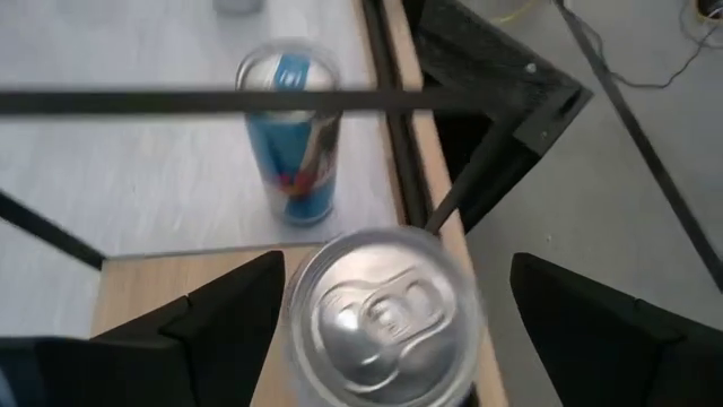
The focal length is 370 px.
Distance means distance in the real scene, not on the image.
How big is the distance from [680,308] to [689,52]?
4.949 feet

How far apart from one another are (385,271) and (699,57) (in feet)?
8.713

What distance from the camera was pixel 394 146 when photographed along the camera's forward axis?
343mm

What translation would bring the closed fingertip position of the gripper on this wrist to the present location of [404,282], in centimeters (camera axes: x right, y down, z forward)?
(0.1, 0.5, 0.2)

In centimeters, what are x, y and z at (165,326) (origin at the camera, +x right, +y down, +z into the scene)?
(-3.4, 2.1, 6.2)

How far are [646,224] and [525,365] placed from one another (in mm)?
776

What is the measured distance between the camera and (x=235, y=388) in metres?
0.076

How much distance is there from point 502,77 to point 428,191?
586 millimetres

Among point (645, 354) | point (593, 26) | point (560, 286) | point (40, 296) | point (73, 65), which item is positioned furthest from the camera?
point (593, 26)

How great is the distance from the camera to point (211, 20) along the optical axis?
1.301 ft

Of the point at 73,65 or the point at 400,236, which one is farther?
the point at 73,65

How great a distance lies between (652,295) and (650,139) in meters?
0.747

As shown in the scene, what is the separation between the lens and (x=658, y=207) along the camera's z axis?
1.426 meters

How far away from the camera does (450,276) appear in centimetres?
11.3

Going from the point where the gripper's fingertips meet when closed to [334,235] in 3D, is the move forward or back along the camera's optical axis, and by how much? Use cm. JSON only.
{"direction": "forward", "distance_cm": 19.3}

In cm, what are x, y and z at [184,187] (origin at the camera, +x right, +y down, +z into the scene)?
(-15.1, -1.5, 30.7)

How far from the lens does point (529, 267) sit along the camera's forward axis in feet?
0.313

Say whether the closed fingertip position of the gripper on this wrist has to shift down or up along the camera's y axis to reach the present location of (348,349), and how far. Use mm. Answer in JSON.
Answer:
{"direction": "down", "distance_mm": 22}

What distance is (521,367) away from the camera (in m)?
1.080

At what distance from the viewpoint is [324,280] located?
107mm

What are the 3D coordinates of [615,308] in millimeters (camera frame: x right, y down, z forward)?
(48, 20, 70)

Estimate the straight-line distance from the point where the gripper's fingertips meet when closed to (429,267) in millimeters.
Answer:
11

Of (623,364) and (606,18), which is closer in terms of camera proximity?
(623,364)

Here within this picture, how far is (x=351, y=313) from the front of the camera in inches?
4.15

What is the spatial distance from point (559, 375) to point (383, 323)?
0.149 ft

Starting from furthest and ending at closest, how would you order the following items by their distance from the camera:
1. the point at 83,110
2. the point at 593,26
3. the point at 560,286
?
the point at 593,26, the point at 83,110, the point at 560,286

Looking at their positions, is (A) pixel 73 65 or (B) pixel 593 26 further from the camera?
(B) pixel 593 26
